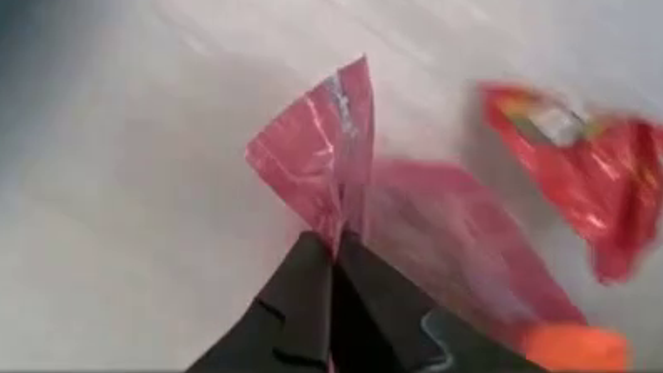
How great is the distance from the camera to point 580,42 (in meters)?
0.203

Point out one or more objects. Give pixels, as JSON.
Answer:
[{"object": "crinkly pink wrapped candy", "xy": [326, 158]}]

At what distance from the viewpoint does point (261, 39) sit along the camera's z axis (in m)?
0.182

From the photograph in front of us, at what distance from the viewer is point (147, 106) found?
17.9cm

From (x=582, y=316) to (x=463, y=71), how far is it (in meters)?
0.105

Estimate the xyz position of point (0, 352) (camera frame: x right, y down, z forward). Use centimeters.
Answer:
(-11.5, 5.8, 18.1)

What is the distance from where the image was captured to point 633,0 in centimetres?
20.4

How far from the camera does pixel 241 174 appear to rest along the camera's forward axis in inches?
7.42

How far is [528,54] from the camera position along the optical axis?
0.200 meters

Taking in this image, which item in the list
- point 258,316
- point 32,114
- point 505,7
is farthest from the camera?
point 505,7

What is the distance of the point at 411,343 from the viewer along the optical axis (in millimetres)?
66

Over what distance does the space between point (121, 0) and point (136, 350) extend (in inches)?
4.78

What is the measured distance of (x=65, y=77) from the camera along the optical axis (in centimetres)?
17.1

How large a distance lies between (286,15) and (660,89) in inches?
5.60

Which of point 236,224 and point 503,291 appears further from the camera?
point 503,291

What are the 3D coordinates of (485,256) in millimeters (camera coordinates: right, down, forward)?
(56, 26, 207)

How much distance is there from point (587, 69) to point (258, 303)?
17.7cm

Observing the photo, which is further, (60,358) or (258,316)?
(60,358)
